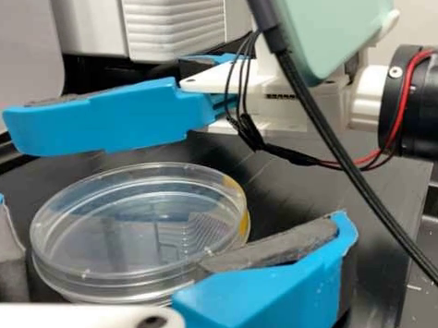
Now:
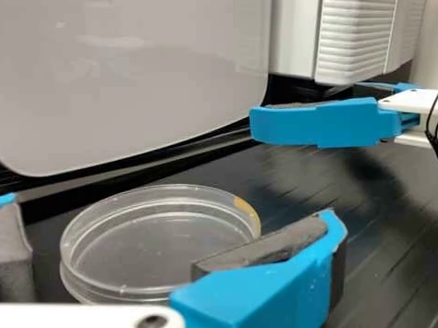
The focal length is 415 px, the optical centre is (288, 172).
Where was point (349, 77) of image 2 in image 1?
[172, 50]
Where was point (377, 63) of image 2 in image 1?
[212, 30]
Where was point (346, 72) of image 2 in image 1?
[166, 45]
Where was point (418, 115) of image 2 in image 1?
[231, 95]
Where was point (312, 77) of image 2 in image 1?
[126, 54]
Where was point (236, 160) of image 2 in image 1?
[10, 180]
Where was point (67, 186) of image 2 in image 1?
out of view
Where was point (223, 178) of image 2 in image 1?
out of view
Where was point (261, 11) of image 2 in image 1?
out of view
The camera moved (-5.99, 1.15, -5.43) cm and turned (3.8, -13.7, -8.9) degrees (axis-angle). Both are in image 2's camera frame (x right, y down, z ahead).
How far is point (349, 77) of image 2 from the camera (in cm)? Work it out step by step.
In image 1: (172, 50)
Lens distortion: small
With the camera's turn undone = (172, 50) rotated by (-3.8, 13.7, 8.9) degrees = (292, 75)
Disparity in x = 292 - 349 = -57 px
Pixels from centre = 292 - 288 = 4 px
Depth = (focal length · move right - pixels from centre · move ahead) / disparity = (415 · (-5.99) - 4 · (-5.43)) / (-57) = (-2485.85 - (-21.72)) / (-57) = -2464.13 / (-57) = 43.2 cm
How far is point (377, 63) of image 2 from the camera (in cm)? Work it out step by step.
In image 1: (212, 30)
Lens distortion: small
With the camera's turn undone = (212, 30) rotated by (-3.8, 13.7, 8.9) degrees = (332, 59)
Disparity in x = 332 - 377 = -45 px
Pixels from centre = 332 - 288 = 44 px
Depth = (focal length · move right - pixels from centre · move ahead) / disparity = (415 · (-5.99) - 44 · (-5.43)) / (-45) = (-2485.85 - (-238.92)) / (-45) = -2246.93 / (-45) = 49.9 cm
